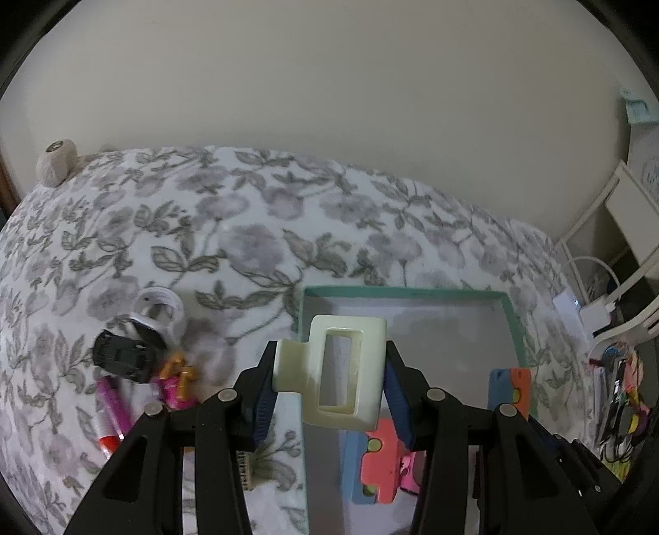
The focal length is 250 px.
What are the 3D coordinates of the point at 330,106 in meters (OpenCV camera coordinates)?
(0.002, -0.260, 0.307)

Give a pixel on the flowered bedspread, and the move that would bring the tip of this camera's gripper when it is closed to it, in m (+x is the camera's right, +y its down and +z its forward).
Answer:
[246, 214], offset (-0.095, -0.114, 0.146)

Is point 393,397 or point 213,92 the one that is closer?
point 393,397

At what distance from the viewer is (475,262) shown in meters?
0.30

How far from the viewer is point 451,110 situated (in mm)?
281

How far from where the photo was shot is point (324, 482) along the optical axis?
0.15m

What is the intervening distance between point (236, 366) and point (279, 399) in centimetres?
4.4

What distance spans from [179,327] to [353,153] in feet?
1.12

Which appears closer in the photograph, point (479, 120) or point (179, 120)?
point (479, 120)

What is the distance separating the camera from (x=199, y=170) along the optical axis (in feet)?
1.02

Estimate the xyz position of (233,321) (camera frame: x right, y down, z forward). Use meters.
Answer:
(-0.083, 0.034, 0.209)

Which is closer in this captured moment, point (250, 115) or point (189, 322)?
point (189, 322)

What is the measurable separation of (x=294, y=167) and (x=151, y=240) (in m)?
0.22

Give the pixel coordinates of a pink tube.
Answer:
(111, 411)

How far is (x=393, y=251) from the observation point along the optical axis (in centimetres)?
28.0

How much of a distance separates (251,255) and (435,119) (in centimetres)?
32.9

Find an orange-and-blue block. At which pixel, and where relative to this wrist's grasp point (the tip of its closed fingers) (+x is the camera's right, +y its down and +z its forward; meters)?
[377,465], offset (0.035, 0.096, 0.014)

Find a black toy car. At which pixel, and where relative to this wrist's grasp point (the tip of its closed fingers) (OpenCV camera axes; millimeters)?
(122, 356), offset (-167, 25, 18)

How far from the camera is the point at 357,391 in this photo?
9.8 centimetres

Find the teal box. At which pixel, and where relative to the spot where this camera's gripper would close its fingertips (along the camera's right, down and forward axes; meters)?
(412, 293), offset (0.078, -0.025, 0.097)

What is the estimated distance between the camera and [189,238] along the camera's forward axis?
247 millimetres

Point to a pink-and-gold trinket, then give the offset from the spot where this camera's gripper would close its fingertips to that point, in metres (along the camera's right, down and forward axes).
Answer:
(177,380), offset (-0.112, 0.038, 0.024)

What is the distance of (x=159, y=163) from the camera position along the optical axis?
31.5cm
